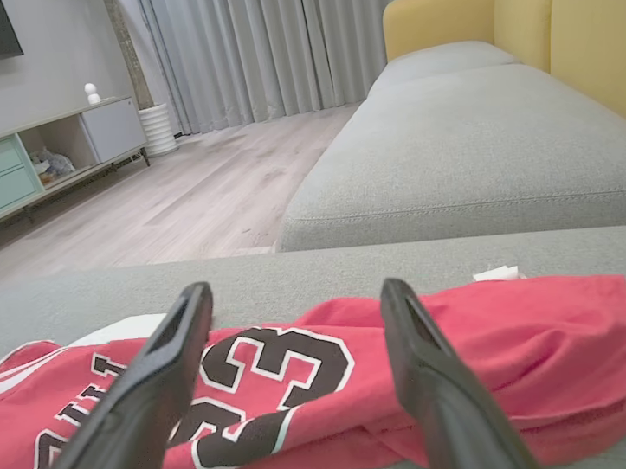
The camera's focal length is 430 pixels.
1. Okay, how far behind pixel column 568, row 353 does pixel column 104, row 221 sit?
1.82m
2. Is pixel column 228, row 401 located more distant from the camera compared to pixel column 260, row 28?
No
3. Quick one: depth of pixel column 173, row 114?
3.94m
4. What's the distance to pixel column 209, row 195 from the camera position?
2.03m
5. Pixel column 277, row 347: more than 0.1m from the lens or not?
Yes
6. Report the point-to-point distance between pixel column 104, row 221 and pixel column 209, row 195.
0.52m
